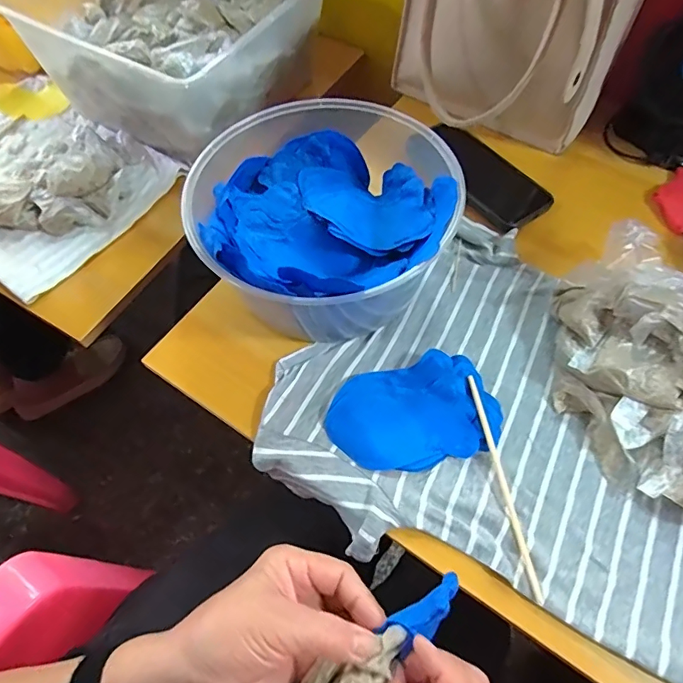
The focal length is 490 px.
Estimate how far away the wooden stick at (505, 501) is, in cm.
36.8
